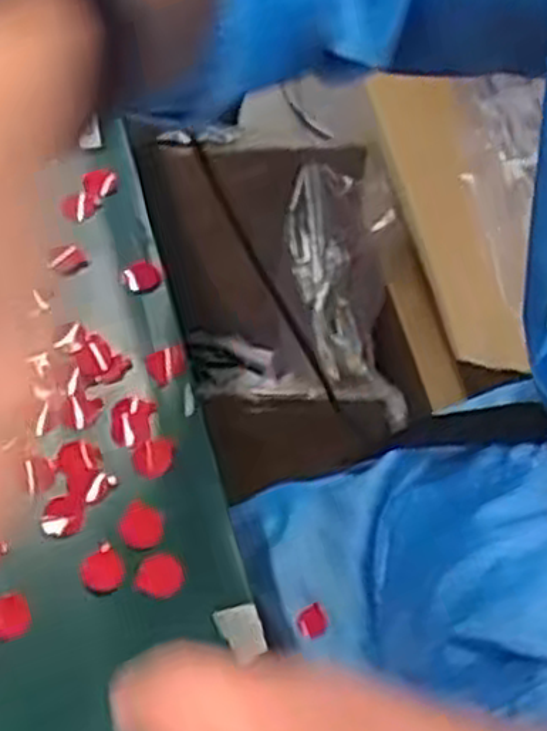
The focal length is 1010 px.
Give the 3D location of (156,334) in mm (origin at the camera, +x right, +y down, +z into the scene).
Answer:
(-52, -13, 446)

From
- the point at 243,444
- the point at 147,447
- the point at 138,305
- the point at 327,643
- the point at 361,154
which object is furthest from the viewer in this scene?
the point at 361,154

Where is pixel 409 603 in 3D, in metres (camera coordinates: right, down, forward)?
(0.066, 0.115, 0.484)

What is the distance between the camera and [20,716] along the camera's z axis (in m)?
0.34

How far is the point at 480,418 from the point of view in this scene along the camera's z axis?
1.818 ft

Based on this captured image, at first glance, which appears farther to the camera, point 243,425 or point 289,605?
point 243,425

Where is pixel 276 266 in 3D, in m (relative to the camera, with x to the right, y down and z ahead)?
(0.003, -0.100, 1.029)

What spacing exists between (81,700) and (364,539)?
0.23m

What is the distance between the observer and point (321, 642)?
1.701ft

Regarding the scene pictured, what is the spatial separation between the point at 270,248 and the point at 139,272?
1.903 feet

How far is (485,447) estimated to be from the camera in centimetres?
53.5

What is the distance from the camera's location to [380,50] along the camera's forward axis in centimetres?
38.8

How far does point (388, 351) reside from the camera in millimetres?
940

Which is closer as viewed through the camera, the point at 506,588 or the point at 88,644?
the point at 88,644

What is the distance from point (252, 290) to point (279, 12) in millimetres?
699

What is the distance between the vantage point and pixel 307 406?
0.83 meters

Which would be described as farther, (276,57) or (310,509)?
(310,509)

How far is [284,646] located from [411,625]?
0.257 feet

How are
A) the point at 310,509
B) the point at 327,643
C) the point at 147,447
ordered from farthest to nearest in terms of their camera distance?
1. the point at 310,509
2. the point at 327,643
3. the point at 147,447

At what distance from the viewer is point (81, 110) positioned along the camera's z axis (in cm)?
26.5

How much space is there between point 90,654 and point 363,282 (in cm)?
61.8

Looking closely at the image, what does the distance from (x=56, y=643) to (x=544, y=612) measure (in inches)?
8.17

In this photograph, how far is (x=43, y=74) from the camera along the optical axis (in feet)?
0.82
